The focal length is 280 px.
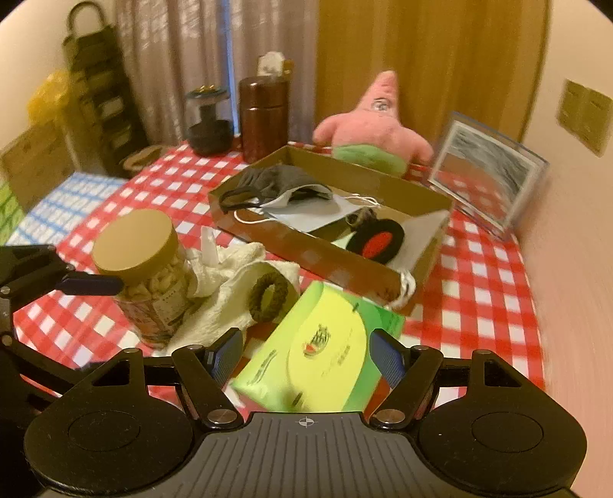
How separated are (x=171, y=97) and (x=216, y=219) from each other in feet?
5.872

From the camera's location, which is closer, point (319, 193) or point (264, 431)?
point (264, 431)

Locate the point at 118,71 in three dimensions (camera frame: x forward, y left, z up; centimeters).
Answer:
(151.2, 149.1, 154.5)

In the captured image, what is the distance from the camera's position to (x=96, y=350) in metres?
0.289

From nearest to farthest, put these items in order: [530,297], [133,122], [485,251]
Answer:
[530,297] → [485,251] → [133,122]

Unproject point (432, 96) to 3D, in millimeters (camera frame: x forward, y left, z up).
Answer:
(507, -279, 373)

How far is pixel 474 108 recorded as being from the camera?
48.5 centimetres

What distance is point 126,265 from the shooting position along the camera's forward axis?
0.714 ft

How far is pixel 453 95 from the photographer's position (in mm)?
486

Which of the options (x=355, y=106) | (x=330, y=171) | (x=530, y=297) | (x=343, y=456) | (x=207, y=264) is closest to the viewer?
(x=343, y=456)

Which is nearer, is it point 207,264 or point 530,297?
point 207,264

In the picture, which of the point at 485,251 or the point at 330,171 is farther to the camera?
the point at 330,171

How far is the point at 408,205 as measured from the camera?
18.55 inches

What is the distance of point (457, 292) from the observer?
14.37 inches

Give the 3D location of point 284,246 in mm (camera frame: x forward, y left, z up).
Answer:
(385, 29, 26)

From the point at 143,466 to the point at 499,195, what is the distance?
1.862ft

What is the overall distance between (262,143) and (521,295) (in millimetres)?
578

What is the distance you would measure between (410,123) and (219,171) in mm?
450

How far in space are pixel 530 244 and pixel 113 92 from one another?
2.644 meters

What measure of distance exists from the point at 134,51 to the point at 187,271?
7.417ft

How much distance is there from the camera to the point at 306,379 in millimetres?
201

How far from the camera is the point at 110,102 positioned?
159.0 centimetres

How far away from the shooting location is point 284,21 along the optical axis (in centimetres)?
108.2
